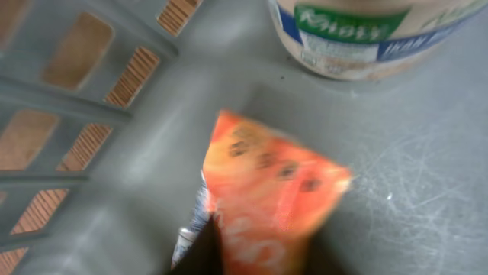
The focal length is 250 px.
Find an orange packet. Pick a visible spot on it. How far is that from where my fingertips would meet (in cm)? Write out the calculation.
Where the fingertips would meet: at (242, 226), depth ≈ 9.5 cm
Orange packet: at (277, 186), depth ≈ 7.3 cm
Forward = object depth - fingertip depth = 7.3 - 9.5 = -2.2 cm
Right of the fingertips ≈ 1.0 cm
Down from the fingertips ≈ -2.0 cm
Straight-line distance = sqrt(forward^2 + right^2 + down^2) = sqrt((-2.2)^2 + 1.0^2 + (-2.0)^2) = 3.1 cm
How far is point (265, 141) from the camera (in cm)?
8.0
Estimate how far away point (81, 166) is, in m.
0.12
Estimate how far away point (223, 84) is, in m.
0.12
